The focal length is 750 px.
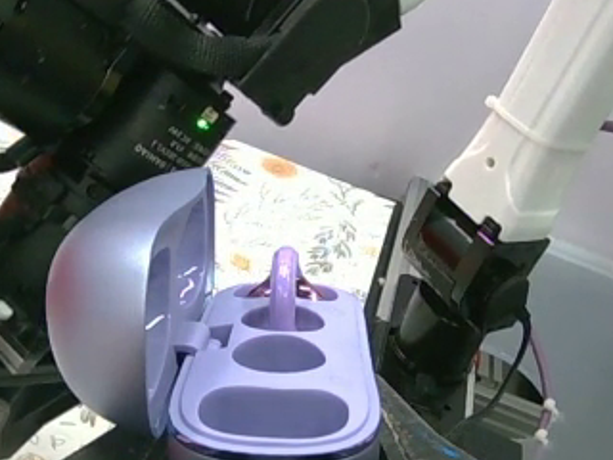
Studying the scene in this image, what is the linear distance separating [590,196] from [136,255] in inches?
30.19

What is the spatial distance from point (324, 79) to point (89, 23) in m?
0.09

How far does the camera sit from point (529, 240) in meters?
0.48

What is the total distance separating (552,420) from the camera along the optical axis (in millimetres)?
572

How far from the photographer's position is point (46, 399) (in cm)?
33.7

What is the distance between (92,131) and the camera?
0.908 ft

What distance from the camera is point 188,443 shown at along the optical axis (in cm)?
8.7

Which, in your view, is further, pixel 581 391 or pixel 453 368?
pixel 581 391

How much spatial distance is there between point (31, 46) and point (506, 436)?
17.16 inches

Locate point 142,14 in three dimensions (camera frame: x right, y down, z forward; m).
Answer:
(-0.054, -0.070, 0.251)

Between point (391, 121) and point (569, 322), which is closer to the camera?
point (569, 322)

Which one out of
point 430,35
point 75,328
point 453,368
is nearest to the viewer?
point 75,328

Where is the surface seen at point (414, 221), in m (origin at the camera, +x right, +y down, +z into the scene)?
(0.074, -0.005, 0.521)

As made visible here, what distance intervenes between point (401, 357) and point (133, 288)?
0.49 meters

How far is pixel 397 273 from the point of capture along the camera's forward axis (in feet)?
2.18

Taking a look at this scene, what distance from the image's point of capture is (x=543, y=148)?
44.7 cm

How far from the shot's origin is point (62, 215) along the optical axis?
28.1cm

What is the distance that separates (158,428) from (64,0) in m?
0.18

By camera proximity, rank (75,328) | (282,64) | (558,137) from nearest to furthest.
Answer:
(75,328) → (282,64) → (558,137)

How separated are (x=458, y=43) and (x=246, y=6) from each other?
523 mm

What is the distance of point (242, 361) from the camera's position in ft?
0.35

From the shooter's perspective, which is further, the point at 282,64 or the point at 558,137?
the point at 558,137

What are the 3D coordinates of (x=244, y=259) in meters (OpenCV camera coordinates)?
(-0.052, 0.025, 0.626)
